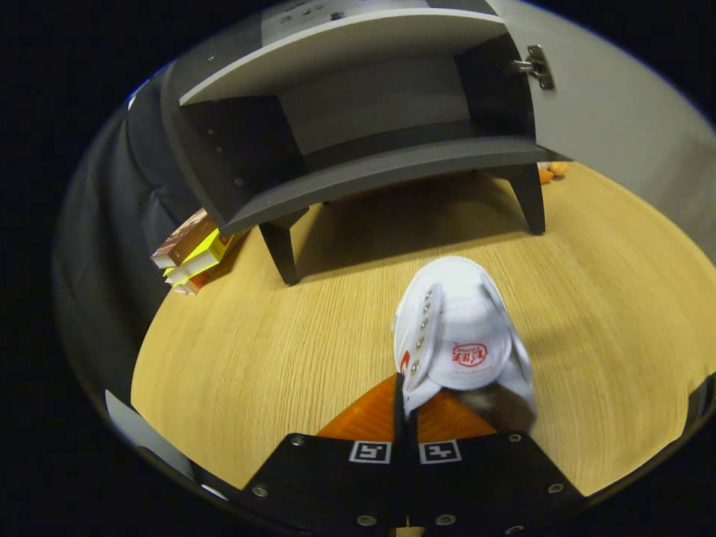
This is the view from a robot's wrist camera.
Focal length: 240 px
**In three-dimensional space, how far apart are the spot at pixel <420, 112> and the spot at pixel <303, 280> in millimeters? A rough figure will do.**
Approximately 381mm.

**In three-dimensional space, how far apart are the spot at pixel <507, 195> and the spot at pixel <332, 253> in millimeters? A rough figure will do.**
Approximately 284mm.

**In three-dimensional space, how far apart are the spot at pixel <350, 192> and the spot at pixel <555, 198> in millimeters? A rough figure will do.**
Approximately 313mm.

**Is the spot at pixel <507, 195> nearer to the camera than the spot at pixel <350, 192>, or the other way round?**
Pretty sure it's the spot at pixel <350, 192>.

